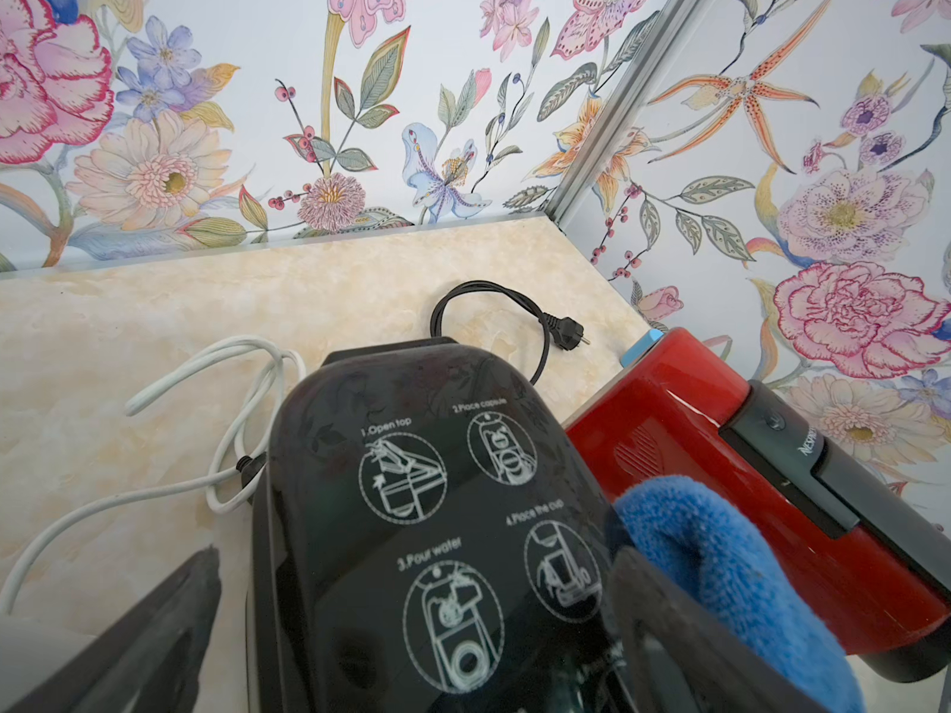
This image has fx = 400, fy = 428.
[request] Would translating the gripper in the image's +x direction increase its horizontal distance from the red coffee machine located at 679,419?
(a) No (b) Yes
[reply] a
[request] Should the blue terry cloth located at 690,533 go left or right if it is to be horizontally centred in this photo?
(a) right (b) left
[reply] b
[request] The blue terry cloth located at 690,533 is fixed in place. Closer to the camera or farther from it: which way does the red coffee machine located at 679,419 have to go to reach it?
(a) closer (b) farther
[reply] a
